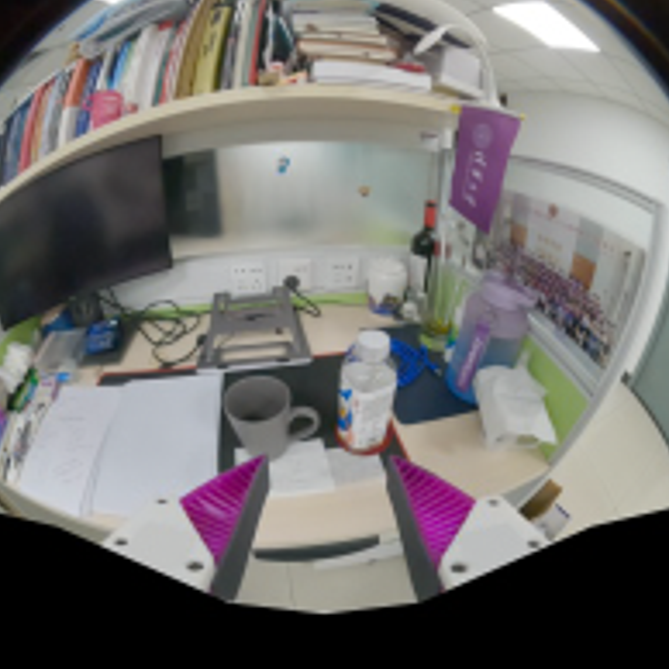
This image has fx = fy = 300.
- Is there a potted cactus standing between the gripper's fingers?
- No, there is no potted cactus between the gripper's fingers.
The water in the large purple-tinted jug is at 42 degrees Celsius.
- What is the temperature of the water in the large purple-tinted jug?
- The water in the jug is at 42 degrees Celsius.
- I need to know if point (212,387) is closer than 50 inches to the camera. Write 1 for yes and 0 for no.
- 1
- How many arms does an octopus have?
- An octopus has eight arms.
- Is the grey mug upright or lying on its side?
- The grey mug is upright.
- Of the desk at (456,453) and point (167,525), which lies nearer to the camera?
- Point (167,525)
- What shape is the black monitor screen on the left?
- The monitor screen is rectangular, though the lens makes it look a bit distorted.
